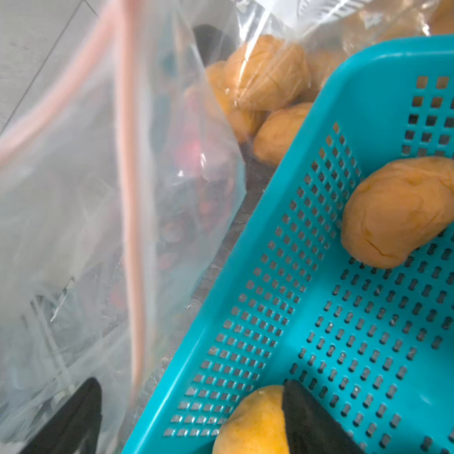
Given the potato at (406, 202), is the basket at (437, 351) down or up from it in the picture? down
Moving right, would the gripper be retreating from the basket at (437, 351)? No
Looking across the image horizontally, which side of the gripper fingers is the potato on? right
